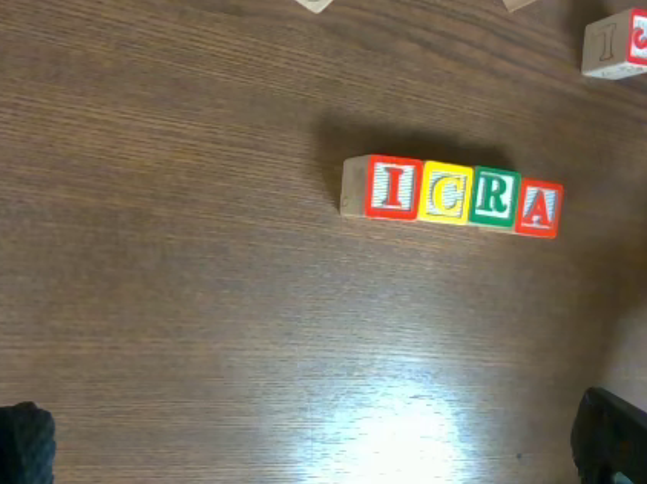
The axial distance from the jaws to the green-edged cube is 0.180 meters.
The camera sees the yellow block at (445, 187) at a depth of 0.252 meters.
